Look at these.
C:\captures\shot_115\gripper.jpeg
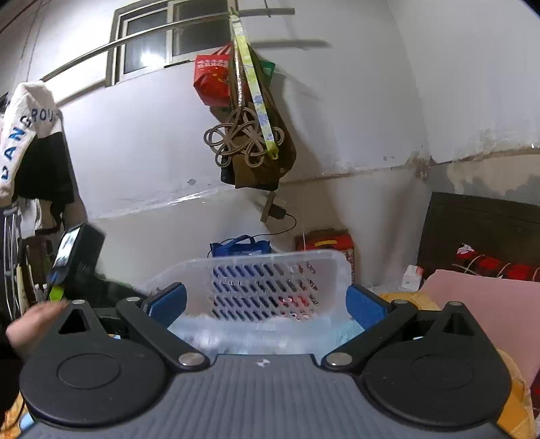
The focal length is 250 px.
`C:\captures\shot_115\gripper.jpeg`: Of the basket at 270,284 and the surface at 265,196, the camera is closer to the basket at 270,284.
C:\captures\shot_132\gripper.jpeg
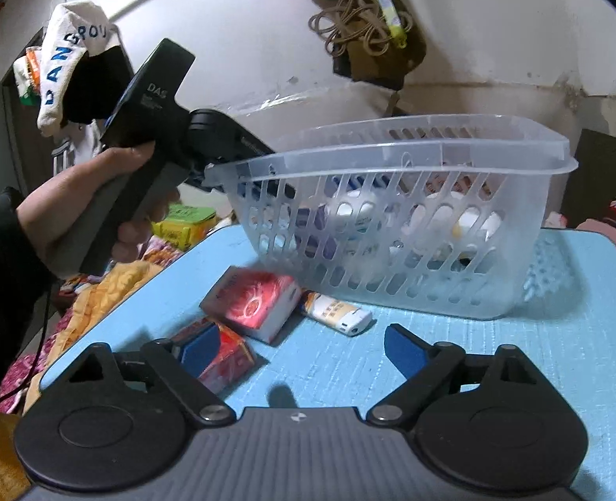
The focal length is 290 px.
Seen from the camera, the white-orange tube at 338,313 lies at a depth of 21.0cm.
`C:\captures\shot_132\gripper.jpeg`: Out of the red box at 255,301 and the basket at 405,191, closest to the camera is the basket.
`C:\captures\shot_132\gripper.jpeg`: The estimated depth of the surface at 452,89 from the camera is 80.7cm.
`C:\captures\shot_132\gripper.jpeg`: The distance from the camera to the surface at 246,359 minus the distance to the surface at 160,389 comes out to 12.1cm.
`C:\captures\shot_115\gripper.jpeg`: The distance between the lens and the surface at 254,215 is 107.5cm.
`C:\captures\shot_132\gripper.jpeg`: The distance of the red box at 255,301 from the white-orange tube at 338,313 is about 6.1cm.
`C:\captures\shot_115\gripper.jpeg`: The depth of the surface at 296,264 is 36.0cm.
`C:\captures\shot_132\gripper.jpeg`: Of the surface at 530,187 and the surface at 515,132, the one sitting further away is the surface at 515,132.
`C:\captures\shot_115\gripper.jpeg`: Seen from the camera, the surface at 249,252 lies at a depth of 101.4cm.
